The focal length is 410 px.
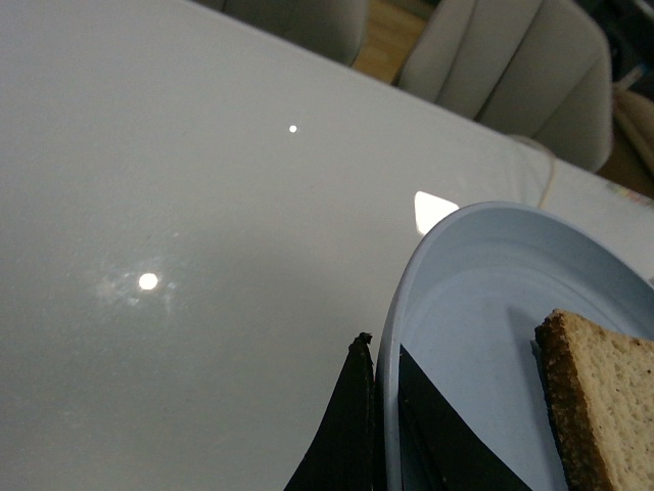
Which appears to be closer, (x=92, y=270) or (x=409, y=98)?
(x=92, y=270)

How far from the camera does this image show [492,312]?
0.154 metres

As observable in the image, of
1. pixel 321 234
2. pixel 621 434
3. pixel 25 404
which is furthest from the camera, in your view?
pixel 321 234

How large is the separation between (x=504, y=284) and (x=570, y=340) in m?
0.031

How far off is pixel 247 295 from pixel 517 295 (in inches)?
8.85

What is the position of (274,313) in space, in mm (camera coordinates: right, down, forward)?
(-44, 51, 338)

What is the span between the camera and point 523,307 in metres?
0.165

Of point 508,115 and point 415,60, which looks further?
point 508,115

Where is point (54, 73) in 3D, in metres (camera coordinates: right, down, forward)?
(-0.266, -0.174, 0.394)

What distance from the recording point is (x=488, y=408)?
5.03 inches

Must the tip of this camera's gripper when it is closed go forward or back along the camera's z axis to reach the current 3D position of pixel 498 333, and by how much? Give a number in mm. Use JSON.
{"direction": "forward", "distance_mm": 47}

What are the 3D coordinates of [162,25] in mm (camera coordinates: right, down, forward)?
(-204, -281, 502)

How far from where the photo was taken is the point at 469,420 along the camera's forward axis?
4.80 inches

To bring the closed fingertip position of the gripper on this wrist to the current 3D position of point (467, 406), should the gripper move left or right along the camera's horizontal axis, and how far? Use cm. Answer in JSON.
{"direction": "right", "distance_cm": 3.4}

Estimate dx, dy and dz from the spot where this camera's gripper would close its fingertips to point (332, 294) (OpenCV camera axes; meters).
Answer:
(-0.004, 0.018, 0.272)

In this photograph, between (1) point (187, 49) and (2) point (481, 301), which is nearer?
(2) point (481, 301)

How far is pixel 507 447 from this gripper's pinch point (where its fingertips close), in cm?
6.3

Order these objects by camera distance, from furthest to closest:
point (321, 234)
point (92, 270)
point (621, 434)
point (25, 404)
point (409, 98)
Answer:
point (409, 98) → point (321, 234) → point (92, 270) → point (25, 404) → point (621, 434)

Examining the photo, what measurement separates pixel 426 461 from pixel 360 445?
12 millimetres

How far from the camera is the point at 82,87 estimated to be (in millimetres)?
398

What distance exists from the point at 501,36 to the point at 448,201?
0.433 m

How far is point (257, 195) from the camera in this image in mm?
404

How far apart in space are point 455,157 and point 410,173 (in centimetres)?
11.1

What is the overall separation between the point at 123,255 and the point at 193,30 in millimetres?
355

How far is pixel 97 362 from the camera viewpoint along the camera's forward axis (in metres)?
0.261

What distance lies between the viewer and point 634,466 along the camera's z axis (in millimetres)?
119

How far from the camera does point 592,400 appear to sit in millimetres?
129
